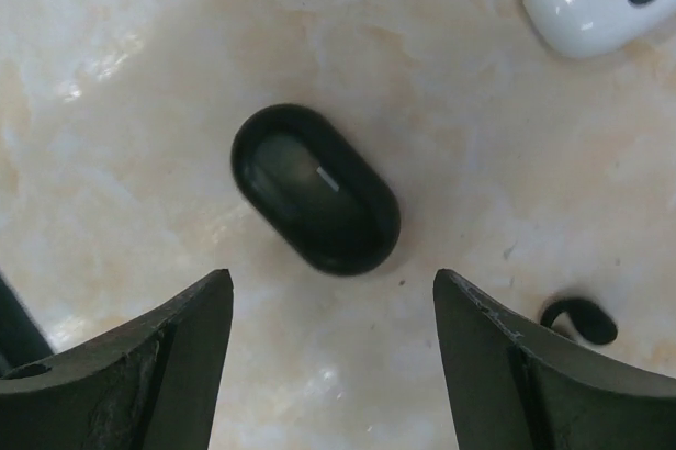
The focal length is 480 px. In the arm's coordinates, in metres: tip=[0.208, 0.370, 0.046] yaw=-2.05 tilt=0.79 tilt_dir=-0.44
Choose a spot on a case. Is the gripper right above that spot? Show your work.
Case: at (316, 188)
Where the gripper would land: (335, 273)
Offset right in the image ≈ -0.006 m
Offset up in the image ≈ 0.029 m
Image right, in the arm's axes = (cos(yaw), sin(yaw)) = (cos(-2.05), sin(-2.05)) = (-0.461, -0.887)
Image up, in the arm's axes = (-sin(yaw), cos(yaw)) = (0.887, -0.461)
Move = offset right × image right + offset up × image up = -0.006 × (-0.461, -0.887) + 0.029 × (0.887, -0.461) = (0.028, -0.008) m
Target = tip + move = (0.208, 0.370) + (0.028, -0.008) = (0.236, 0.362) m
Distance to move = √(0.028² + (-0.008)²) = 0.029 m
Lined up (within 0.02 m)? 0.029 ≥ 0.02, so no
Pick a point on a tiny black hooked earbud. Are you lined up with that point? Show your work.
Tiny black hooked earbud: at (579, 319)
Where the gripper would land: (335, 273)
Offset right in the image ≈ 0.088 m
Offset up in the image ≈ -0.018 m
Image right, in the arm's axes = (cos(yaw), sin(yaw)) = (cos(-2.05), sin(-2.05)) = (-0.461, -0.887)
Image up, in the arm's axes = (-sin(yaw), cos(yaw)) = (0.887, -0.461)
Move = offset right × image right + offset up × image up = 0.088 × (-0.461, -0.887) + (-0.018) × (0.887, -0.461) = (-0.057, -0.070) m
Target = tip + move = (0.208, 0.370) + (-0.057, -0.070) = (0.151, 0.300) m
Distance to move = √((-0.057)² + (-0.070)²) = 0.090 m
Lined up (within 0.02 m)? 0.090 ≥ 0.02, so no
